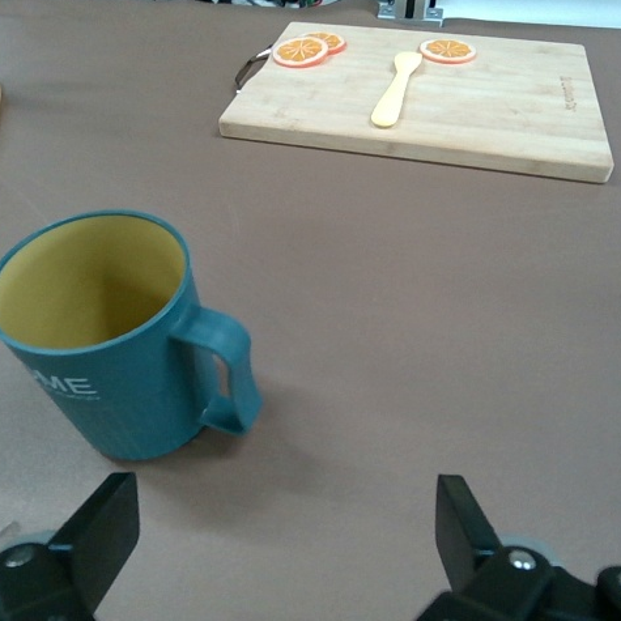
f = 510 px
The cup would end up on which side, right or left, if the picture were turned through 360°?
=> left
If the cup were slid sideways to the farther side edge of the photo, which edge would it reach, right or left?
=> right
